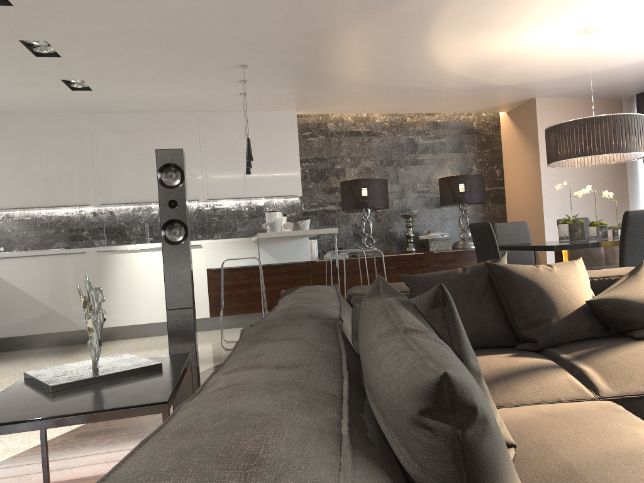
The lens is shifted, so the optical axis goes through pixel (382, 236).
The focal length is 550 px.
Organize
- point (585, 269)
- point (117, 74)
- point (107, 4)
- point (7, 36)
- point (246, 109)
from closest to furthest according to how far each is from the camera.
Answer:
point (585, 269), point (107, 4), point (7, 36), point (117, 74), point (246, 109)

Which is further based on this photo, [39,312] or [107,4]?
[39,312]

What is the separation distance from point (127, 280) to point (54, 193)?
1.28 m

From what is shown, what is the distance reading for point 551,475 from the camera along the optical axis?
1.03 m

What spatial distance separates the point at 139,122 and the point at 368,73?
9.09 feet

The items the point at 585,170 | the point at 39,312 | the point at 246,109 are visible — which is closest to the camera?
the point at 39,312

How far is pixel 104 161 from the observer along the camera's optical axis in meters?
6.16

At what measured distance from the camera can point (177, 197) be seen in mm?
2006

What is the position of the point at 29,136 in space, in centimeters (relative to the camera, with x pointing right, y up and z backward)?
(-382, 107, -598)

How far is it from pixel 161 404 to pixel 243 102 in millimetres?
5366

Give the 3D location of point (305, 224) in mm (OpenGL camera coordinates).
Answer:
(-695, 106, -4958)

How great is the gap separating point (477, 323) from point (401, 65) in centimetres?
360

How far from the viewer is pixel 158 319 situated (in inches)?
234

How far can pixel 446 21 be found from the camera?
13.8 feet

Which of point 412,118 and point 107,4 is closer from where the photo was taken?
point 107,4

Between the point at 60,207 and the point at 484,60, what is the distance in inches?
187

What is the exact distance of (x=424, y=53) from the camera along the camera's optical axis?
16.1 feet

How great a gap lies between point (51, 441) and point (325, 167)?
16.0ft

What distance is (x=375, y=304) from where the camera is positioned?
105 cm

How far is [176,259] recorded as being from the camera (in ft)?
6.56

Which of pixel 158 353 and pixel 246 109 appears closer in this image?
pixel 158 353

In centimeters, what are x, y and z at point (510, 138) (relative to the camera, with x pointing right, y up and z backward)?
(174, 132, -753)

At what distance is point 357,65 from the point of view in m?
5.10
